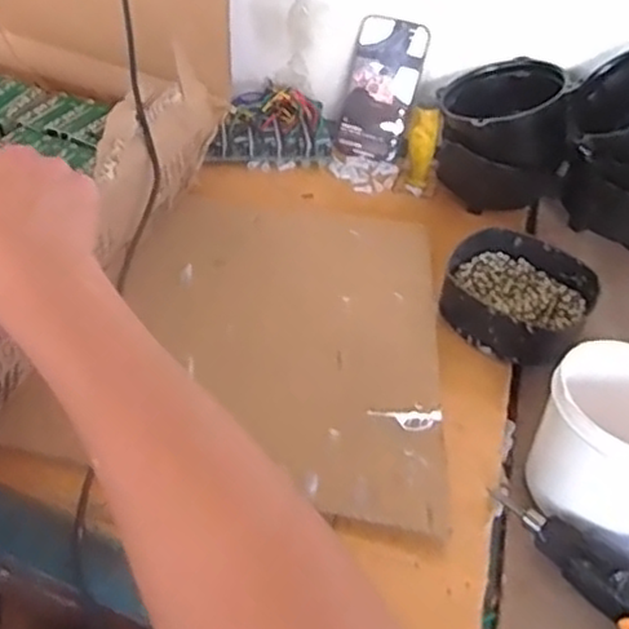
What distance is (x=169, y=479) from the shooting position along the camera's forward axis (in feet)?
0.95

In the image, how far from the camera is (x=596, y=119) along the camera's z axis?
79.0cm

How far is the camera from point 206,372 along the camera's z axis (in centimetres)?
60.5

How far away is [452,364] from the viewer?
25.73 inches

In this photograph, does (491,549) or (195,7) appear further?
(195,7)

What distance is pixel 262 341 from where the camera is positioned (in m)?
0.64

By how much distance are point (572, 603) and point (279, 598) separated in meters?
0.34

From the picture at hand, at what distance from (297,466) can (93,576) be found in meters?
0.15

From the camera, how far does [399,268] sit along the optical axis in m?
0.73

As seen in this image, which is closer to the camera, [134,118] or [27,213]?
[27,213]

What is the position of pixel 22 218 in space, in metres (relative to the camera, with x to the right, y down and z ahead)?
(-0.152, -0.049, 0.369)

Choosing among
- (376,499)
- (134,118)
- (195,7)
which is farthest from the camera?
(195,7)

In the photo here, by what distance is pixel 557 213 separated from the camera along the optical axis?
0.86 metres

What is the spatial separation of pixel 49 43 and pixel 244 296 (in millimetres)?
468

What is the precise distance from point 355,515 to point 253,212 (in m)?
0.34

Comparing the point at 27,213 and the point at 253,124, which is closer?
the point at 27,213

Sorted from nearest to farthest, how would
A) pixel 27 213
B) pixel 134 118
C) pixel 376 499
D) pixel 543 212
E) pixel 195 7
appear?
1. pixel 27 213
2. pixel 376 499
3. pixel 134 118
4. pixel 195 7
5. pixel 543 212

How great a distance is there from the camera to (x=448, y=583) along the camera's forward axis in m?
0.53

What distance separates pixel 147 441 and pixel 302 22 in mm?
702

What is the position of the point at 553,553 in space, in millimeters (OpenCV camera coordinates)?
(147, 145, 535)

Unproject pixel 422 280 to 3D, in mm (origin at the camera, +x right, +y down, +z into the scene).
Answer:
(99, -36, 725)

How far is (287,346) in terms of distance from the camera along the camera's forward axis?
63.7 cm

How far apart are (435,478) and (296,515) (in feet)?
1.01
